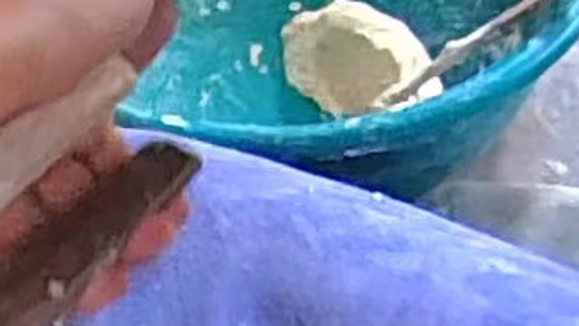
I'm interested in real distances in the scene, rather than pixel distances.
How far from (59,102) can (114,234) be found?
6.7 centimetres

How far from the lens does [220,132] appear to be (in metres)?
0.655

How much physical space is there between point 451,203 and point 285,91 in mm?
223

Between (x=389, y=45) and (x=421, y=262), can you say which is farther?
(x=389, y=45)

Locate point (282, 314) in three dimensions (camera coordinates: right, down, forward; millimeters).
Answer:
(-3, 72, 559)

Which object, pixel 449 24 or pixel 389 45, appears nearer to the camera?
pixel 389 45

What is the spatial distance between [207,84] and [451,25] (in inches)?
7.90

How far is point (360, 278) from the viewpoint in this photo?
22.15 inches

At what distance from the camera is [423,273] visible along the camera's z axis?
1.847 ft

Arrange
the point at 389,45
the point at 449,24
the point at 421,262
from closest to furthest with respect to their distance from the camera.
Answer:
the point at 421,262, the point at 389,45, the point at 449,24

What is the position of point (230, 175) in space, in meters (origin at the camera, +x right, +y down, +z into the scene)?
(-0.030, 0.006, 0.609)

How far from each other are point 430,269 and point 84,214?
24.8cm

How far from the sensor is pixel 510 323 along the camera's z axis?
1.791 feet

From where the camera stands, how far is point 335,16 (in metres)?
0.860

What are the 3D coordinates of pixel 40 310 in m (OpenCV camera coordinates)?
(-0.070, 0.042, 0.331)

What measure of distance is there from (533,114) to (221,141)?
309 mm

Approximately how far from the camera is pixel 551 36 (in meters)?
0.692

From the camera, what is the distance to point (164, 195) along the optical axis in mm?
362

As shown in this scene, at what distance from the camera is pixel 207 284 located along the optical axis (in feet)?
1.855

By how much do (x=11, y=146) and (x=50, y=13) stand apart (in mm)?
35

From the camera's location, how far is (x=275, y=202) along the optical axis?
594mm

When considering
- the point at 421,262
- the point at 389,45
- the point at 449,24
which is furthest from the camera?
the point at 449,24
